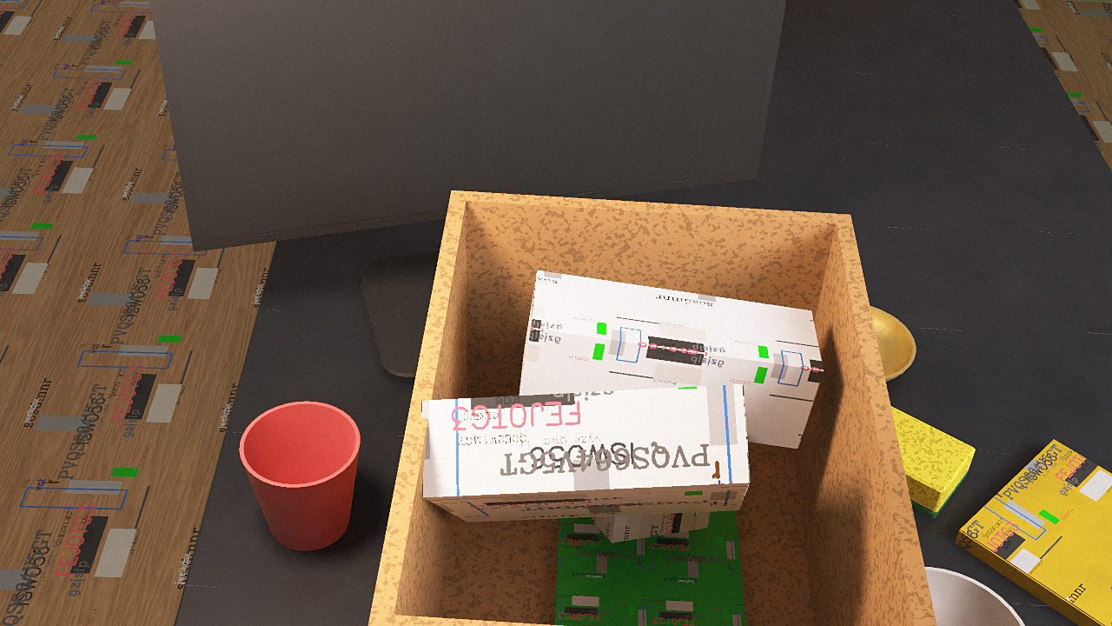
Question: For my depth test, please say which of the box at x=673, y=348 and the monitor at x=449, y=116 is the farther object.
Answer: The monitor.

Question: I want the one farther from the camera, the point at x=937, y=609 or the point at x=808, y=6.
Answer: The point at x=808, y=6.

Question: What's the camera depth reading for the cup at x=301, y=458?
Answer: About 1019mm.

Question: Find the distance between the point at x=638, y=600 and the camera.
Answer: About 952mm.

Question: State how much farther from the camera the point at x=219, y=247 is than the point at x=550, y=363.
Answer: About 191mm.

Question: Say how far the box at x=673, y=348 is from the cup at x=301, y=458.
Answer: About 320mm.

